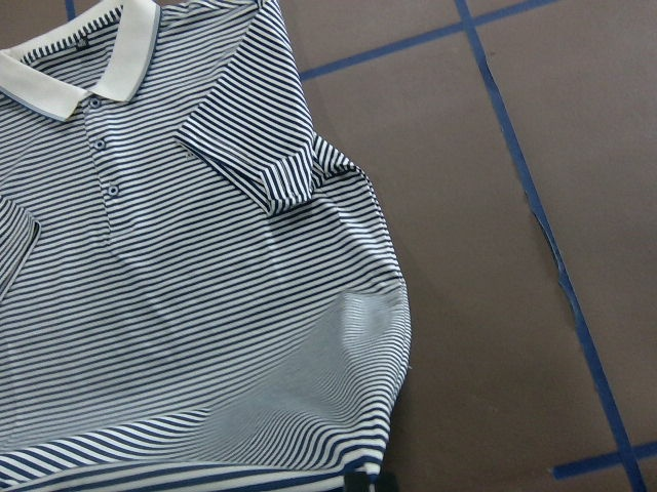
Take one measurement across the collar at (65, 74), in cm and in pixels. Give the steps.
Actual span ≈ 17.1 cm
Opposite edges: (14, 100), (157, 29)
Span in pixels = sqrt((157 - 14)^2 + (100 - 29)^2) = 160 px
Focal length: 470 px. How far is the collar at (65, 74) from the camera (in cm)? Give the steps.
Depth = focal length * actual span / span in pixels = 470 * 17.1 / 160 = 50.2 cm
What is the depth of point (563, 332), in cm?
39.4
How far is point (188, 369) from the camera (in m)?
0.41
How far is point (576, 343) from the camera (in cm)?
39.1
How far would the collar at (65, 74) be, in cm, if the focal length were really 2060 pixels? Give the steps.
Depth = focal length * actual span / span in pixels = 2060 * 17.1 / 160 = 220.2 cm
